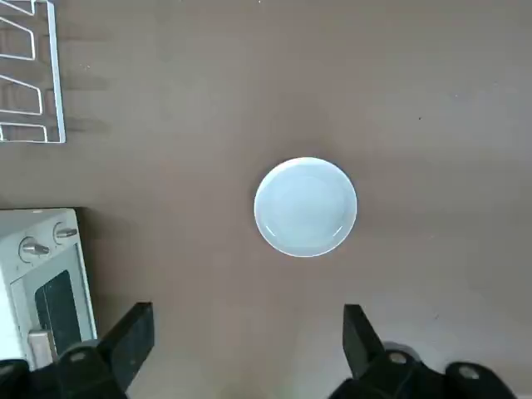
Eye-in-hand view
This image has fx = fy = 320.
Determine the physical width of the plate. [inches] 7.4 inches
